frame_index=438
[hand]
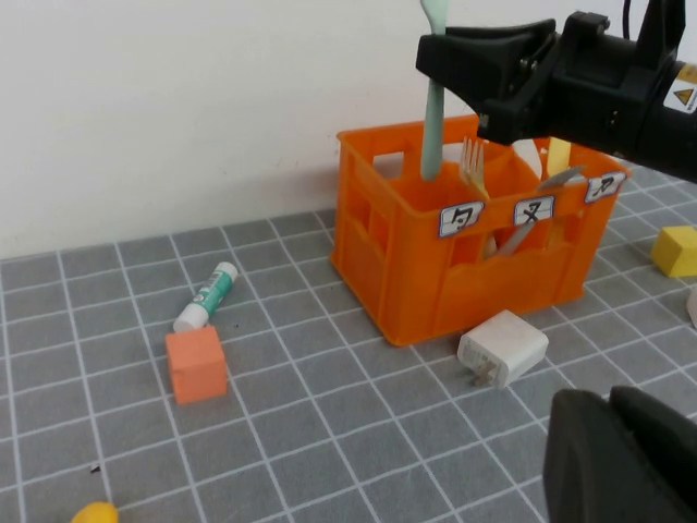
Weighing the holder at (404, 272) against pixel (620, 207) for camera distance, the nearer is the holder at (404, 272).
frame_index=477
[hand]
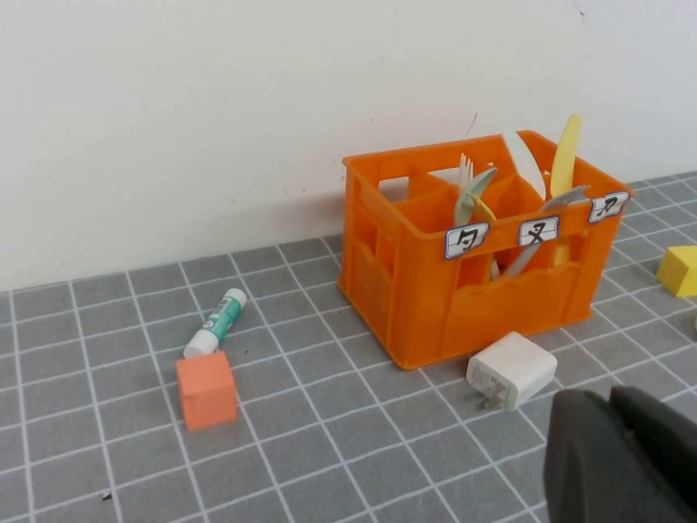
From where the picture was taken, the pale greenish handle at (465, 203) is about 19.8 in away.
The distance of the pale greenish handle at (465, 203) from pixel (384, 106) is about 7.7 in.
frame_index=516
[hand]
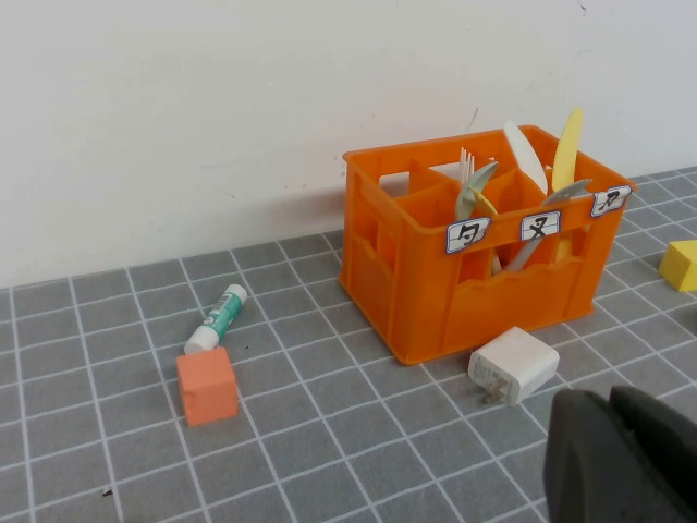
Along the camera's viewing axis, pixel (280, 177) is 25.7 in out.
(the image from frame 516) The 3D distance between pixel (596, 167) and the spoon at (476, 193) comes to 5.3 in.
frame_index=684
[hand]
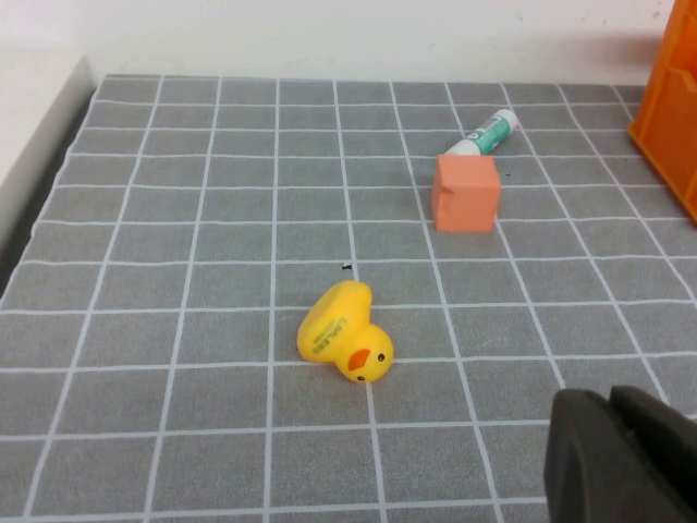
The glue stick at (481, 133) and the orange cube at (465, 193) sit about 3.9 in from each other.
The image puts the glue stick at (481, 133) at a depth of 19.4 in.
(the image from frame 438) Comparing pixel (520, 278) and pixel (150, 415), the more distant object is pixel (520, 278).
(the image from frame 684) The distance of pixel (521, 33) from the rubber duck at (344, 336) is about 14.9 in.
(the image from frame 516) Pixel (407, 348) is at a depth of 20.6 in.
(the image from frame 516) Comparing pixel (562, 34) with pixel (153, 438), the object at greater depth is pixel (562, 34).
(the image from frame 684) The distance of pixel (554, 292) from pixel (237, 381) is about 7.5 in.
